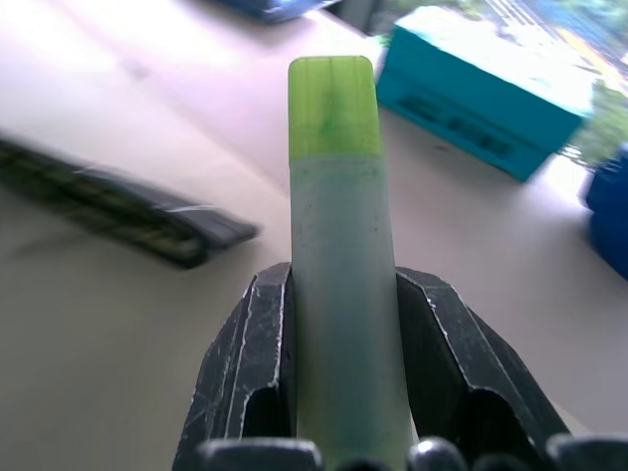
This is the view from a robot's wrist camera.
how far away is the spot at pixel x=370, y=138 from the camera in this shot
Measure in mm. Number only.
95
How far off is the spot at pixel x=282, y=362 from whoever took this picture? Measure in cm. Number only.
6.0
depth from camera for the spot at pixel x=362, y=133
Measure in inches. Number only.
3.7
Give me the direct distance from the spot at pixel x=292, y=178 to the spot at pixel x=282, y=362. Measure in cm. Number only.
4.6
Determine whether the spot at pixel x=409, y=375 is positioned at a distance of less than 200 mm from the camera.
Yes
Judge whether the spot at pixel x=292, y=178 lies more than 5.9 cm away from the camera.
Yes
